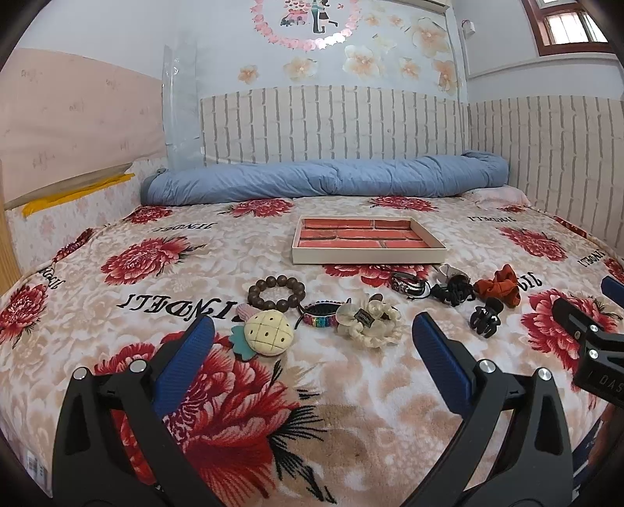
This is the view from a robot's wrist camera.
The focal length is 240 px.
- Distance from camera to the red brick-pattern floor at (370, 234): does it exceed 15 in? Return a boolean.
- true
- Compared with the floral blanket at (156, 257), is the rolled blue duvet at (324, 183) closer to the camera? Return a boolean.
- false
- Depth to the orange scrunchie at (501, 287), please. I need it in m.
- The camera is 0.300 m from the orange scrunchie at (501, 287).
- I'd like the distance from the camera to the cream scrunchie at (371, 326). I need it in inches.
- Its depth is about 11.8 in.
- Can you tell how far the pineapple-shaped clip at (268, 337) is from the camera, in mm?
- I'd estimate 256 mm.
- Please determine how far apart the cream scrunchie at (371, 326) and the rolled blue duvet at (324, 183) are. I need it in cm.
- Best guess: 85.2 cm.
